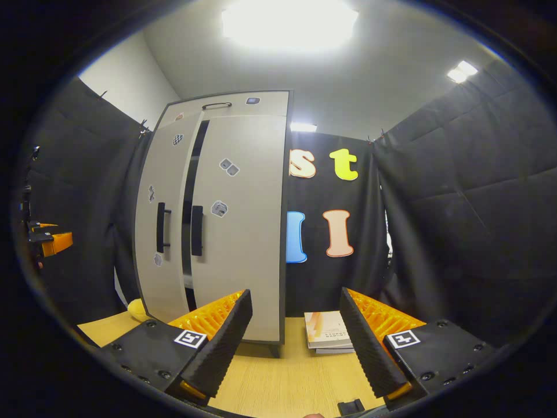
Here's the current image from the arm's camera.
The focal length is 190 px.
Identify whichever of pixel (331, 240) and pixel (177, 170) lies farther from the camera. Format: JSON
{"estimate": "pixel (331, 240)"}
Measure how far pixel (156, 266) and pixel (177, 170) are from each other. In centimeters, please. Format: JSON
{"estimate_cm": 36.7}
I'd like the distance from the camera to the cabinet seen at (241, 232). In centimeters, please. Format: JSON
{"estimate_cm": 50.0}
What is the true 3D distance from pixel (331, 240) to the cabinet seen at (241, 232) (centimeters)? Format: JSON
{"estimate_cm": 68.6}
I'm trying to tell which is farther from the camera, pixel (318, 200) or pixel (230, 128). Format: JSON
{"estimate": "pixel (318, 200)"}
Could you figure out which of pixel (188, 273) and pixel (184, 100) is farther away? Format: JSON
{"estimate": "pixel (184, 100)"}
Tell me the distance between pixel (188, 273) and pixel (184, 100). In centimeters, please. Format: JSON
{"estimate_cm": 82.7}
